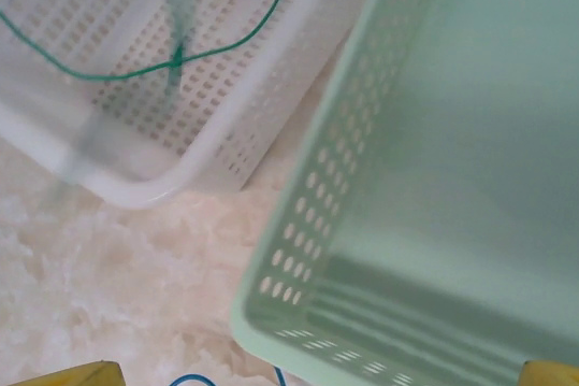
Would a person facing the camera need to reach to their right to get the white basket seen at 98,14?
yes
If we cropped this photo down to only its right half, would the part of the white basket seen at 98,14 still be in it?
no
